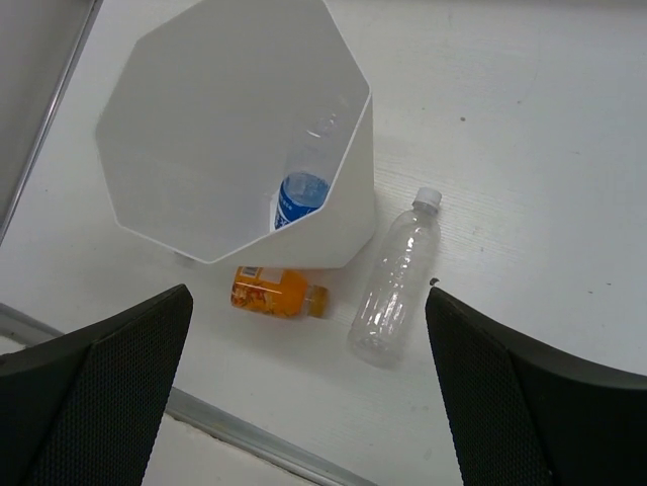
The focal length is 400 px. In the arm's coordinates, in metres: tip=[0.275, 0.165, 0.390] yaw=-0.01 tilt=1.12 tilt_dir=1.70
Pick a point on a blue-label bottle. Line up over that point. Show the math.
Blue-label bottle: pixel (300, 193)
Spot straight below the gripper: (398, 322)
Error right in the image ≈ -0.101 m
Error up in the image ≈ 0.147 m
Image right, in the arm's axes = (cos(yaw), sin(yaw)) = (cos(-0.01), sin(-0.01)) = (1.000, -0.010)
Image up, in the arm's axes = (-sin(yaw), cos(yaw)) = (0.010, 1.000)
Move = error right × image right + error up × image up = -0.101 × (1.000, -0.010) + 0.147 × (0.010, 1.000) = (-0.100, 0.148) m
Target = tip + move = (0.275, 0.165) + (-0.100, 0.148) = (0.175, 0.313) m
Distance to move = √((-0.100)² + 0.148²) = 0.179 m
Lined up before the move (within 0.02 m)? 0.179 ≥ 0.02, so no
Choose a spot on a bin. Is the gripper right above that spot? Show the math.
Bin: pixel (227, 133)
Spot straight below the gripper: (398, 322)
Error right in the image ≈ -0.160 m
Error up in the image ≈ 0.195 m
Image right, in the arm's axes = (cos(yaw), sin(yaw)) = (cos(-0.01), sin(-0.01)) = (1.000, -0.010)
Image up, in the arm's axes = (-sin(yaw), cos(yaw)) = (0.010, 1.000)
Move = error right × image right + error up × image up = -0.160 × (1.000, -0.010) + 0.195 × (0.010, 1.000) = (-0.158, 0.197) m
Target = tip + move = (0.275, 0.165) + (-0.158, 0.197) = (0.117, 0.362) m
Distance to move = √((-0.158)² + 0.197²) = 0.253 m
Lined up (within 0.02 m)? 0.253 ≥ 0.02, so no
